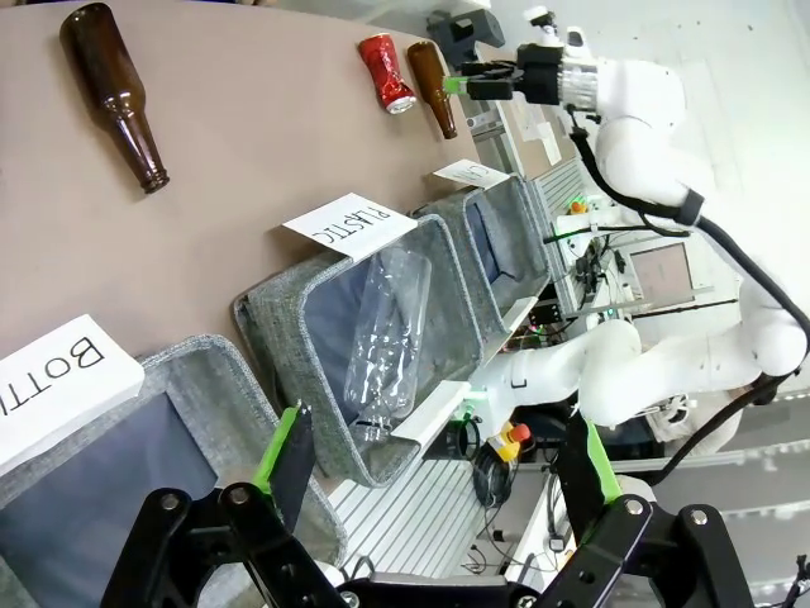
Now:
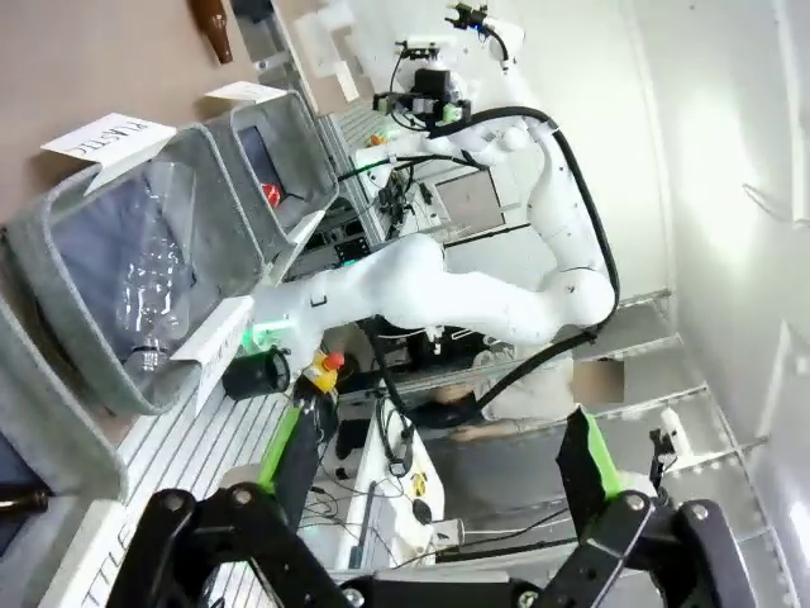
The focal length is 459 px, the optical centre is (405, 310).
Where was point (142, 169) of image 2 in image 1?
[378, 250]
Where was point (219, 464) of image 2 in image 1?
[397, 517]
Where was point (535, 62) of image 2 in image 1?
[730, 132]
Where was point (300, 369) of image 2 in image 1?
[487, 437]
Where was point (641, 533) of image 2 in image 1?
on the gripper
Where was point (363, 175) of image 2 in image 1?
[563, 242]
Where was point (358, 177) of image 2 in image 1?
[558, 244]
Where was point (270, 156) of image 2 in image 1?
[487, 234]
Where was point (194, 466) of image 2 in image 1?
[375, 516]
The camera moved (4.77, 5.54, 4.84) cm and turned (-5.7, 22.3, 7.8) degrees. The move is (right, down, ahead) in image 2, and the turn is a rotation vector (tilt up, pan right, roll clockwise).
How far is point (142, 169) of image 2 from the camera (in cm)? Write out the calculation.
Match in image 1: (378, 250)
Lens distortion: too large to triangulate
Depth by eye ~ 46.2 cm
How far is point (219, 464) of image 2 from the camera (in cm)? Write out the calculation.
Match in image 1: (397, 517)
Lens distortion: too large to triangulate
Depth by eye ~ 71.1 cm
